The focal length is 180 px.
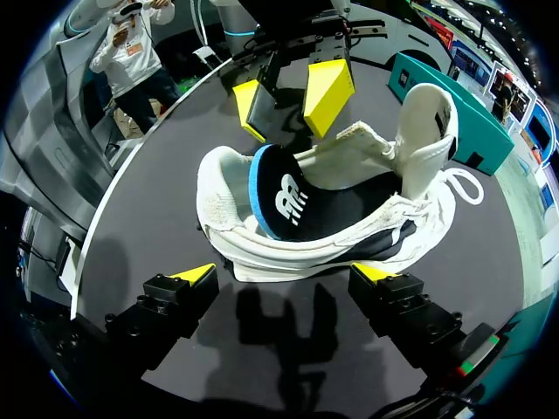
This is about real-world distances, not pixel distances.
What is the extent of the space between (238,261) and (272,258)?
0.102 ft

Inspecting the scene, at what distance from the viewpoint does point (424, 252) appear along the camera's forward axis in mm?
147

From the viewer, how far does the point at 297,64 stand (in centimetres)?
53.7

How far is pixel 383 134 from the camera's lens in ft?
1.00

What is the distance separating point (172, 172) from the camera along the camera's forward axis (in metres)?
0.26

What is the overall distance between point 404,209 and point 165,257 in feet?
0.79

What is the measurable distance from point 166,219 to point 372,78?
0.72 meters

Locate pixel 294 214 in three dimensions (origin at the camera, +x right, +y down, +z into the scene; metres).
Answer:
(0.008, 0.009, 0.129)

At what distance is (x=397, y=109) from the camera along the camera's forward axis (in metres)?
0.38

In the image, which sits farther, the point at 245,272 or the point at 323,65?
the point at 245,272

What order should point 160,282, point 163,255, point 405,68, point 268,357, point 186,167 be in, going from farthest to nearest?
point 405,68 → point 186,167 → point 163,255 → point 268,357 → point 160,282

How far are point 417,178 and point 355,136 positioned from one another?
2.12 inches

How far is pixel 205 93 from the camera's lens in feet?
1.35

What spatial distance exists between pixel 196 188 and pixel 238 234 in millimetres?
168

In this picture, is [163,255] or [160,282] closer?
[160,282]

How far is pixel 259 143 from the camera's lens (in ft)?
0.93

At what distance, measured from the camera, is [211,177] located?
9.0 cm

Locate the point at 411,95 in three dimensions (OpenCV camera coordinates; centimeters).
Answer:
(8.3, -6.8, 8.3)

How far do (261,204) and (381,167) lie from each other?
0.11 meters

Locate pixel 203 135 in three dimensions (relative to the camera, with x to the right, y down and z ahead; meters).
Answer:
(-0.145, -0.119, 0.301)

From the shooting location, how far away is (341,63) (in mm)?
75

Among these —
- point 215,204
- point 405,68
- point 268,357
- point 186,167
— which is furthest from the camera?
point 405,68
